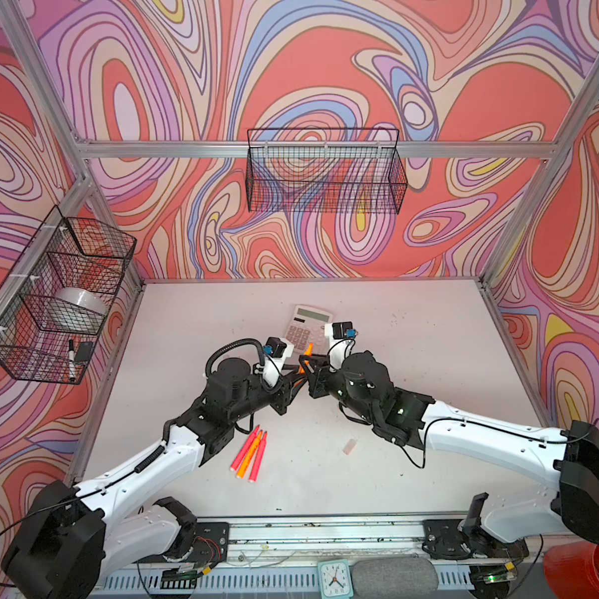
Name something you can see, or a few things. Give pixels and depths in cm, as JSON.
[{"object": "orange pen in bundle", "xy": [254, 443], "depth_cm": 86.9}, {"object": "silver tape roll", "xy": [74, 310], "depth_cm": 71.0}, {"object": "aluminium base rail", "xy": [281, 557], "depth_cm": 73.5}]
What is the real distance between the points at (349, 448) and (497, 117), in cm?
89.5
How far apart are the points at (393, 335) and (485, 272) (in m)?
0.446
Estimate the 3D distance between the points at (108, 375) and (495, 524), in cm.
99.1
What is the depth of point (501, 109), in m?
0.883
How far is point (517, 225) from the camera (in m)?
1.112
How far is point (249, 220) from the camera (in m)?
1.116
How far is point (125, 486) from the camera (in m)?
0.463
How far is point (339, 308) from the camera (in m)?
1.160
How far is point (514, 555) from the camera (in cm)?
72.6
